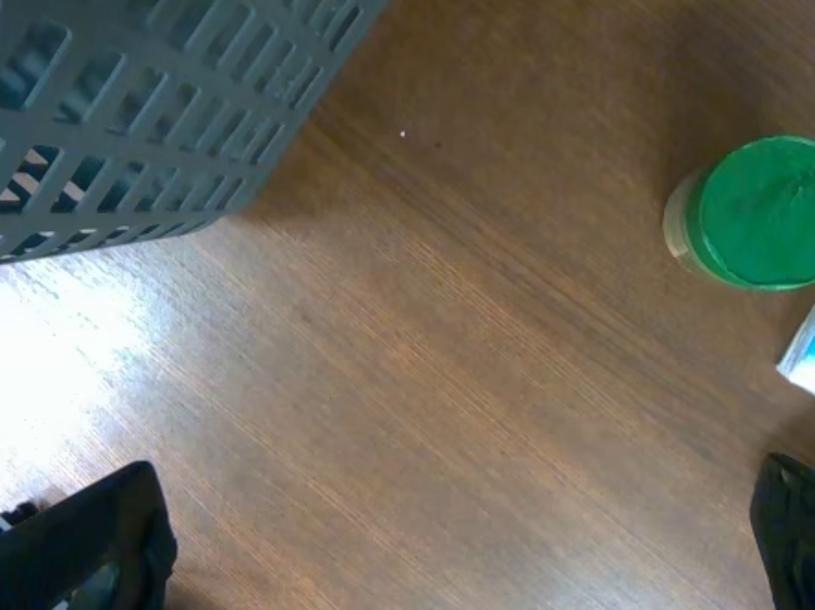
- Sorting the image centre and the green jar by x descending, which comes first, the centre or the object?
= the object
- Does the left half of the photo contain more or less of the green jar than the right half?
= less
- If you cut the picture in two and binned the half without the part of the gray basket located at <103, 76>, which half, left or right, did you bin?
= right
